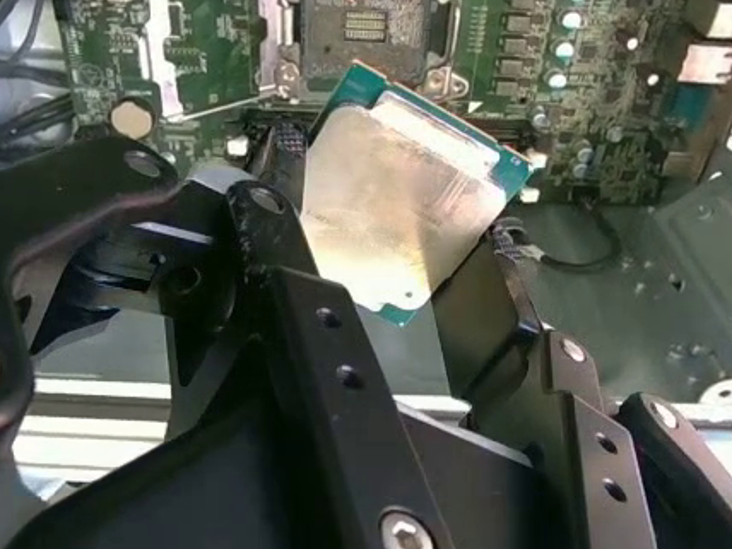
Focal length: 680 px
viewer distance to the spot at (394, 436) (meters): 0.074
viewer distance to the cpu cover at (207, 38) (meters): 0.309
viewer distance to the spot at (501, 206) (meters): 0.143
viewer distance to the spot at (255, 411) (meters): 0.077
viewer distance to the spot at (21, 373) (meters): 0.062
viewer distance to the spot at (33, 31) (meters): 0.318
